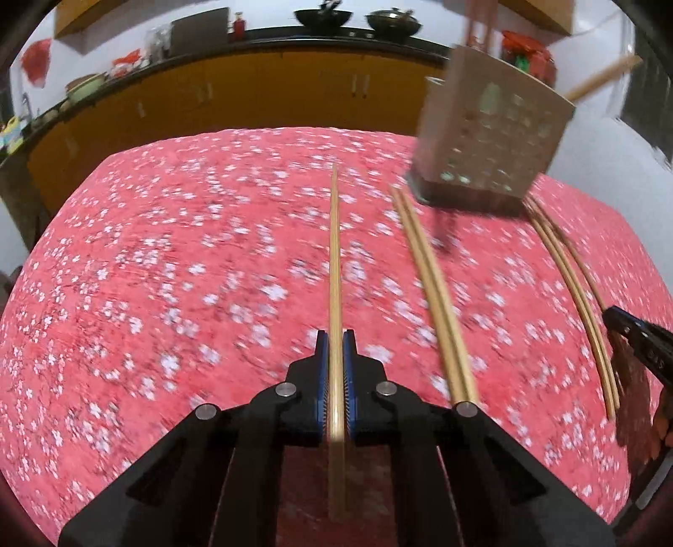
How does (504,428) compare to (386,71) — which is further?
(386,71)

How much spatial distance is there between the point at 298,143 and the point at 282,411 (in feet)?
0.923

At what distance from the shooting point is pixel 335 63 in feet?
3.010

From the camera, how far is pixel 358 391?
0.073m

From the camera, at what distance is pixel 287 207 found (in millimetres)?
197

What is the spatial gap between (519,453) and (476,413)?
1.9 centimetres

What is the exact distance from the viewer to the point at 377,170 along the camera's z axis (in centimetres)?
24.5

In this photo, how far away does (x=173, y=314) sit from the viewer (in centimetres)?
13.1

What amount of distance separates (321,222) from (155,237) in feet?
0.437

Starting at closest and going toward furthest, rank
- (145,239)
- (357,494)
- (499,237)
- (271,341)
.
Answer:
1. (357,494)
2. (271,341)
3. (145,239)
4. (499,237)

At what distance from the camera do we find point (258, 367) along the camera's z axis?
4.67 inches

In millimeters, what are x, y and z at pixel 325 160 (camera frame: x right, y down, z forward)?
(-11, -115, 248)

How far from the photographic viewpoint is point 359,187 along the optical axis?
22.3 centimetres

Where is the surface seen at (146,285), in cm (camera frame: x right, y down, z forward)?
(-12.7, 0.8, 14.0)

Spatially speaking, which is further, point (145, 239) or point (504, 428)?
point (145, 239)

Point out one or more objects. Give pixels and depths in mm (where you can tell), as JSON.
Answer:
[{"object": "pink floral tablecloth", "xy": [168, 273], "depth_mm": 148}, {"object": "perforated beige utensil holder", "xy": [488, 139], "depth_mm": 162}, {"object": "single chopstick", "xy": [335, 269], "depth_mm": 151}, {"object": "wooden handle", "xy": [605, 78]}]

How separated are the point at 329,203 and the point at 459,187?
4.55 inches

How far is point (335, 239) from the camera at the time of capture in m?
0.168
